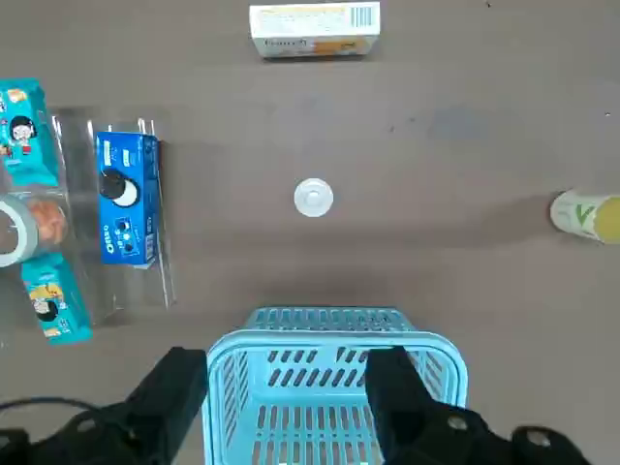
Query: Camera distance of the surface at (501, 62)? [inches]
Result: 21.4 in
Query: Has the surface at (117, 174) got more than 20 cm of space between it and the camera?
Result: Yep
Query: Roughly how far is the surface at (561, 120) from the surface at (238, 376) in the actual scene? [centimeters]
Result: 61.7 cm
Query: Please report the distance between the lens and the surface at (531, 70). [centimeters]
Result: 54.6 cm
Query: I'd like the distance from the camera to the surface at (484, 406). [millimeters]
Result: 656 mm
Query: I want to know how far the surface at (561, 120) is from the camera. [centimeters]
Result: 56.0 cm
